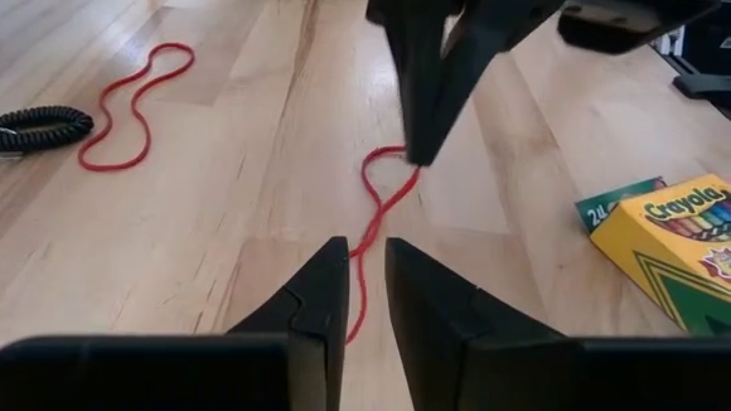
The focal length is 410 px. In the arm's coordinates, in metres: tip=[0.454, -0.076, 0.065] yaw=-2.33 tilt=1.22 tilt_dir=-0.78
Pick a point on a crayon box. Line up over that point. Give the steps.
Crayon box: at (662, 235)
Where the gripper would land: (349, 377)
Error right in the image ≈ 0.141 m
Error up in the image ≈ 0.053 m
Image right, in the arm's axes = (cos(yaw), sin(yaw)) = (cos(-2.33), sin(-2.33)) = (-0.688, -0.725)
Image up, in the arm's axes = (-sin(yaw), cos(yaw)) = (0.725, -0.688)
Move = error right · image right + error up · image up = 0.141 · (-0.688, -0.725) + 0.053 · (0.725, -0.688) = (-0.059, -0.139) m
Goal = tip + move = (0.454, -0.076) + (-0.059, -0.139) = (0.395, -0.215) m
Distance to move = √((-0.059)² + (-0.139)²) = 0.151 m
Lined up before moving (within 0.02 m)? 0.151 ≥ 0.02, so no
